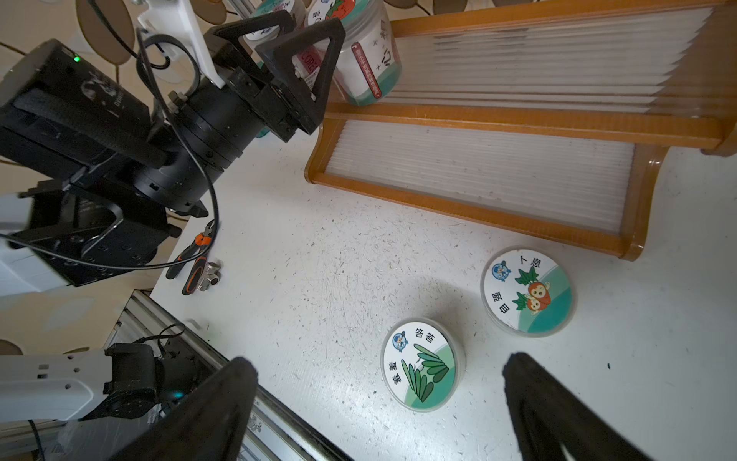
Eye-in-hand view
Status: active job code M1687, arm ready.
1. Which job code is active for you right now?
M1687
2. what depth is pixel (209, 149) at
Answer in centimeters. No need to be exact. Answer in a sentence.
Its depth is about 21 cm.
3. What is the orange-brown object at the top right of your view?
It is a wooden shelf or rack with pale ribbed panels.
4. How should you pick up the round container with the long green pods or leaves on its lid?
Close your gripper gently around its sides and lift it straight up, keeping it upright.
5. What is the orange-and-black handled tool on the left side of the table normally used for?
It looks like pliers or cutters, which are used for gripping or cutting things such as wire.
